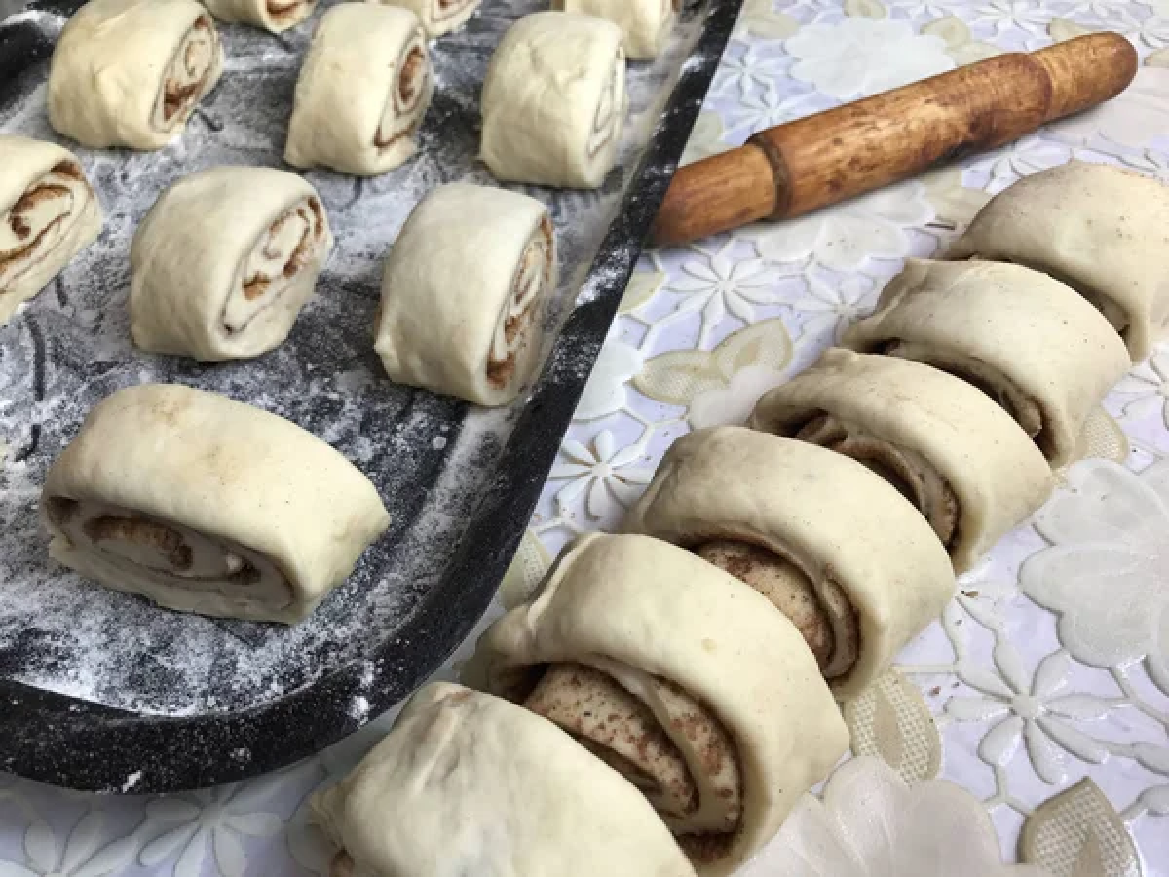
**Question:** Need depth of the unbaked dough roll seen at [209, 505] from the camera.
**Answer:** In this image, the depth of the unbaked dough roll seen at [209, 505] is roughly 0.400 m.

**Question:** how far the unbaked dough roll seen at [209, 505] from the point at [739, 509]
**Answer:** From the unbaked dough roll seen at [209, 505] to the point at [739, 509] it is 0.124 m.

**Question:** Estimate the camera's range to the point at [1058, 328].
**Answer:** Seen from the camera, the point at [1058, 328] lies at a depth of 0.434 m.

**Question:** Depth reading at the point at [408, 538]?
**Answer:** From the lens, the point at [408, 538] is about 0.429 m away.

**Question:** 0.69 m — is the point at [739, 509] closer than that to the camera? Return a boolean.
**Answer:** True

